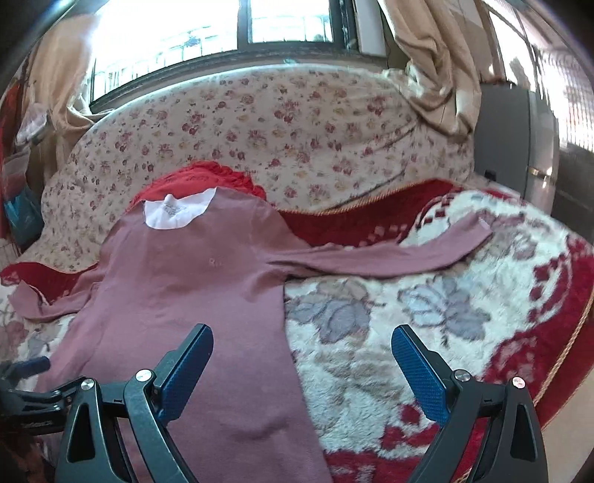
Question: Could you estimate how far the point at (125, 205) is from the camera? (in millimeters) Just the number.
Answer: 493

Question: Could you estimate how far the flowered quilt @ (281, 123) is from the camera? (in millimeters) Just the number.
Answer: 519

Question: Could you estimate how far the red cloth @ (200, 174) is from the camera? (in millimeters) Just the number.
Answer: 437

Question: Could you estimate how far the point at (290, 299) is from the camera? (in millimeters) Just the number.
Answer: 306

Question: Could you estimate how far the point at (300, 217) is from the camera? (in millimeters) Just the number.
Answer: 475

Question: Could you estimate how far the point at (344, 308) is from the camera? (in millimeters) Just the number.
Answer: 272

